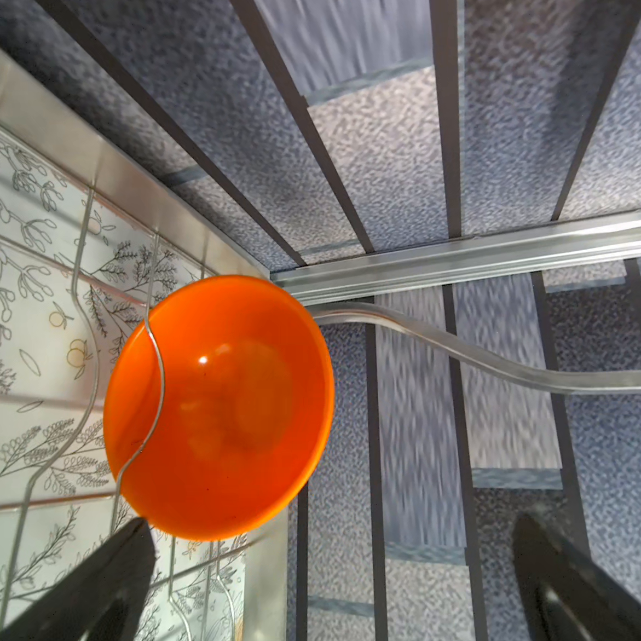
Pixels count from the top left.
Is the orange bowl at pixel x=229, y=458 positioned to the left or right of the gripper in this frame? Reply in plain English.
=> My answer: left.
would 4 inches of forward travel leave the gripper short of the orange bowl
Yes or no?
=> no
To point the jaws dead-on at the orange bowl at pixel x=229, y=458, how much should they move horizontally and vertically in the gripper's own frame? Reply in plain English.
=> You'd move 2.0 inches left and 2.0 inches down.
